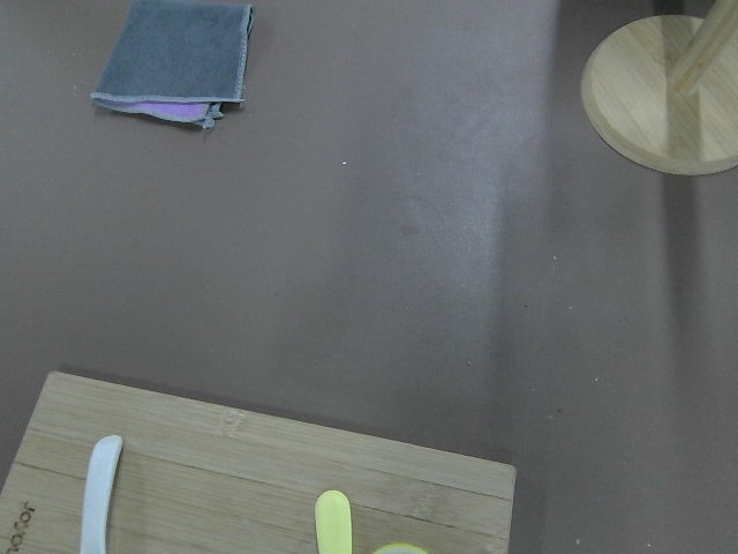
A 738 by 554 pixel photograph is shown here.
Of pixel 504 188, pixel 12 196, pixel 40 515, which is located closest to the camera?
pixel 40 515

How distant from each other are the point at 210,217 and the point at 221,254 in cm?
3.5

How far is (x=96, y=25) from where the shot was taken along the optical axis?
0.512 metres

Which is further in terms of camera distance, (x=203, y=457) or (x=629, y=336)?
(x=629, y=336)

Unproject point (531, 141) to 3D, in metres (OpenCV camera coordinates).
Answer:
(0.130, -0.108, 0.431)

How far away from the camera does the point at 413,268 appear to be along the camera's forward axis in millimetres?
402

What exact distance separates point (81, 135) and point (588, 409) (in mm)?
467

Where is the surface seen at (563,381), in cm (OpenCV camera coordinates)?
(13.2, 7.3, 36.5)

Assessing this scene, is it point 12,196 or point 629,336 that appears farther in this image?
point 12,196

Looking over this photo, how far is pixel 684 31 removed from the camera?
0.442 meters

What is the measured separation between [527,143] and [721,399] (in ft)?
0.756

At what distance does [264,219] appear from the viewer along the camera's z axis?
426mm

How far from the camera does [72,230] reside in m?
0.437

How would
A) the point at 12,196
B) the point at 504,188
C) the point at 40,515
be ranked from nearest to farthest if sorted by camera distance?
the point at 40,515 < the point at 504,188 < the point at 12,196

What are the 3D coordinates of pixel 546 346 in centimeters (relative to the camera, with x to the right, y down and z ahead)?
(12.3, 5.0, 37.4)

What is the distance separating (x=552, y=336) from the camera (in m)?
0.376

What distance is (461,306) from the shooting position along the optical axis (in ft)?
1.276

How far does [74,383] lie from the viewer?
37.4 cm

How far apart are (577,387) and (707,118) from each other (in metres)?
0.237

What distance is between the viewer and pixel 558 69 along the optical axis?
1.487 ft

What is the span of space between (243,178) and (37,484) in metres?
0.263

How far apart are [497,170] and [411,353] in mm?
164
